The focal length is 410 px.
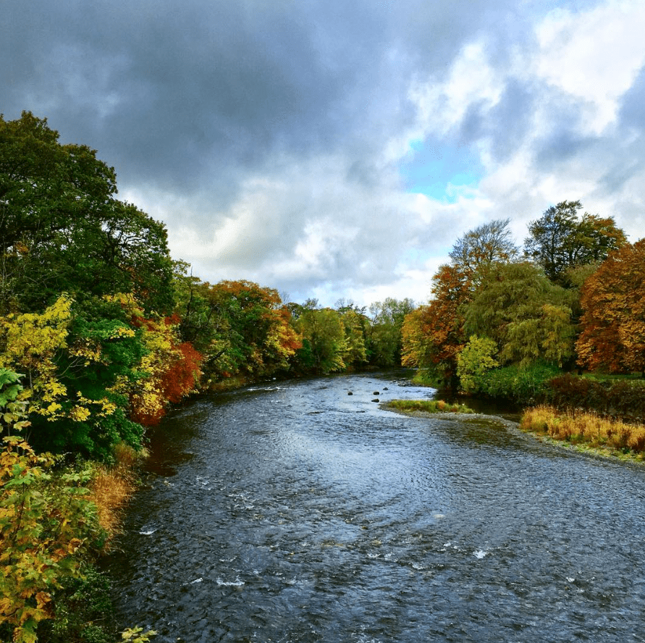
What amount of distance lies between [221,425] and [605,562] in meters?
19.6

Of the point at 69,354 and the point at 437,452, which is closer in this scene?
the point at 69,354

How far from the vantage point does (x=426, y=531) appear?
1047 cm

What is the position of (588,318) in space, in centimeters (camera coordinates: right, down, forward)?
(1921, -23, 2984)

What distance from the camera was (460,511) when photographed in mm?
11711

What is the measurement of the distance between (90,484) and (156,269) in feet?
35.9

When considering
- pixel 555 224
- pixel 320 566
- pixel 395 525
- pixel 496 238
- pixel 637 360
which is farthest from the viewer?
pixel 555 224

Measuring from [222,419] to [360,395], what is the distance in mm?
16037

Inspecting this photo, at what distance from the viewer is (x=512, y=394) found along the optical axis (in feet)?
108

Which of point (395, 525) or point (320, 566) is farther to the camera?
point (395, 525)

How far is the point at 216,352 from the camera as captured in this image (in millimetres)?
41469

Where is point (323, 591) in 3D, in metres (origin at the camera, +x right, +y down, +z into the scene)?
(0.03, 5.17, 7.92)

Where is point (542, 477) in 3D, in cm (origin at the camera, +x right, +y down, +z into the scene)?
(773, 548, 1454)

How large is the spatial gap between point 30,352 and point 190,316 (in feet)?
83.7

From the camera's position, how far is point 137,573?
8430 millimetres

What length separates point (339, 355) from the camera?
237 ft

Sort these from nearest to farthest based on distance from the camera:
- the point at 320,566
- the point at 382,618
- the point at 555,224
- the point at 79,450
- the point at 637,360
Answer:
the point at 382,618, the point at 320,566, the point at 79,450, the point at 637,360, the point at 555,224

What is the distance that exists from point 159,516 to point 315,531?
432 centimetres

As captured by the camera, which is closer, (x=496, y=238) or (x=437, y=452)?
(x=437, y=452)

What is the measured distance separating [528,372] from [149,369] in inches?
1076

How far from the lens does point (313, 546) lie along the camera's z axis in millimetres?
9719

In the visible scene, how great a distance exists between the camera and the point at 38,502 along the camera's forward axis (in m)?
4.50

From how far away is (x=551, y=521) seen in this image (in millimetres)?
10922
